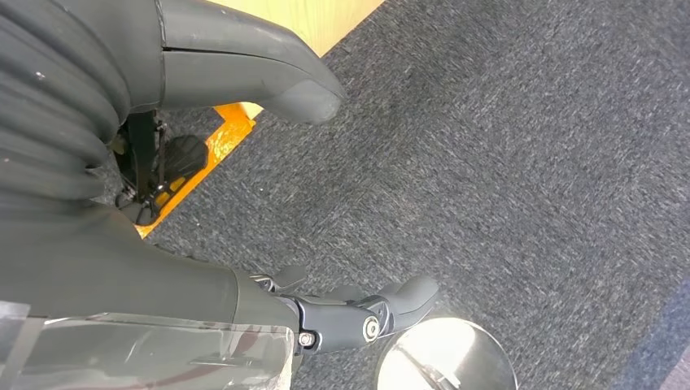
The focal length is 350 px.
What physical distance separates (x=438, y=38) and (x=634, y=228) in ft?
2.159

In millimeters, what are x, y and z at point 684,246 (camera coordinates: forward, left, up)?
(827, -812, -111)

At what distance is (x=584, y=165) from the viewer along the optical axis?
84.5cm

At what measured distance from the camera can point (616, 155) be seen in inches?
33.62

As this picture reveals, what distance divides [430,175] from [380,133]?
15.3 cm

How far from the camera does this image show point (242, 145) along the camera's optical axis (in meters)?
0.809

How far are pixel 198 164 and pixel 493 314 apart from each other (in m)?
0.738

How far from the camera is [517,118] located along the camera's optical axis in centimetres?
85.7

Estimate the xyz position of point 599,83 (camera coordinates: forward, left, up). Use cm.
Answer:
(88.6, -65.4, 29.9)

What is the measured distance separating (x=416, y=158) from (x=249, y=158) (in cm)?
38.9

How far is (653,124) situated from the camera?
2.870 feet

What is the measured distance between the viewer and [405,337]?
0.761m

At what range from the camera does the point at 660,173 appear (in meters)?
0.853

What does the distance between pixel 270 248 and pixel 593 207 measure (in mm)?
765

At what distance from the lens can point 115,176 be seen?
74.3cm

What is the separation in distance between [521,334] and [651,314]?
313 mm

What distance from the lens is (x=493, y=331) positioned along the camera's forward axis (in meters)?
0.773

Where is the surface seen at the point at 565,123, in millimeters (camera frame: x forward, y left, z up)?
(861, -552, 192)
